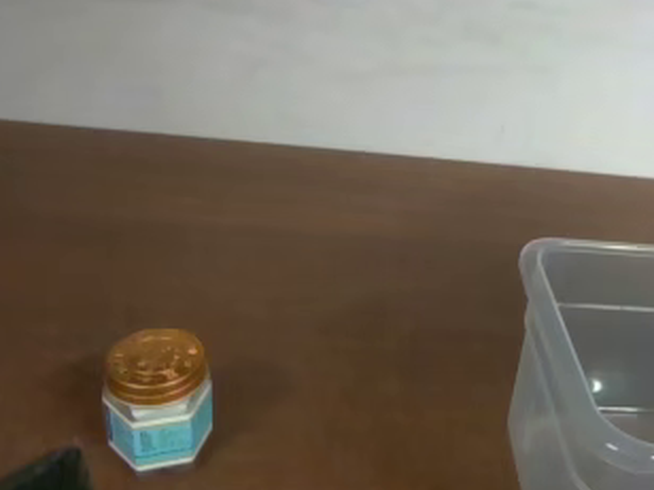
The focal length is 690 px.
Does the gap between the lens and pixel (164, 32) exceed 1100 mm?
no
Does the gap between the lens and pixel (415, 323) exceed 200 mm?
yes
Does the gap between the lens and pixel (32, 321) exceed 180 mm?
yes
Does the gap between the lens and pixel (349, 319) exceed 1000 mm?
no
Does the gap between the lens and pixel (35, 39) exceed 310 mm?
yes
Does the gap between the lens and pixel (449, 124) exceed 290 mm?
yes
